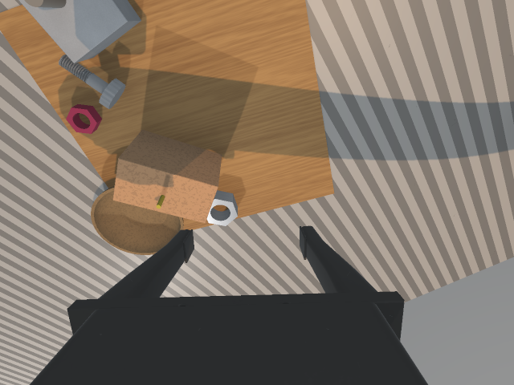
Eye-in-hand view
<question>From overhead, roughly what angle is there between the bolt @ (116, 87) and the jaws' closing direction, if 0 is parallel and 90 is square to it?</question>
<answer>Approx. 42 degrees.</answer>
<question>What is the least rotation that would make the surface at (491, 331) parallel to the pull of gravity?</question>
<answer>Approx. 0 degrees.</answer>
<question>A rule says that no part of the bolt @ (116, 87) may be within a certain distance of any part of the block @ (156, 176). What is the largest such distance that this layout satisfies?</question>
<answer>Approx. 1.4 inches.</answer>
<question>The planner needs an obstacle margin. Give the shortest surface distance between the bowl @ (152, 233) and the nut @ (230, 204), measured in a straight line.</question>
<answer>Approx. 1.0 inches.</answer>
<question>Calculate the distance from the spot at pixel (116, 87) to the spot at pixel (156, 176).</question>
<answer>Approx. 3.6 inches.</answer>
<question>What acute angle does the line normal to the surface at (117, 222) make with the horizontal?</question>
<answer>Approx. 53 degrees.</answer>
